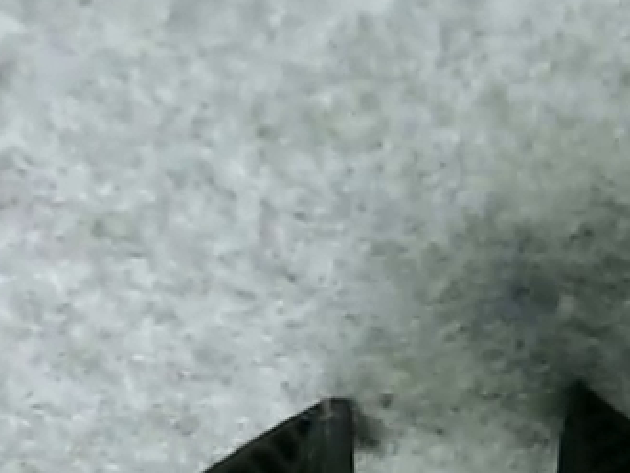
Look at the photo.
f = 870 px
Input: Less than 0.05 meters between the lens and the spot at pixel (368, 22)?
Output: no
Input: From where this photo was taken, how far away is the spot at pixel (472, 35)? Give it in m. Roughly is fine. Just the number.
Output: 0.09
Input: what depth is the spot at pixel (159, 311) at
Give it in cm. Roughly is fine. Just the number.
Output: 12
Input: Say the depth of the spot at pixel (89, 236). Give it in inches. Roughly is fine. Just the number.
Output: 4
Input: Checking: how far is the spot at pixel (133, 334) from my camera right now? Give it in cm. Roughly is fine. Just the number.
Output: 12
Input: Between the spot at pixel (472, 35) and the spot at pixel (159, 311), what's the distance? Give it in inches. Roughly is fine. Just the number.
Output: 2
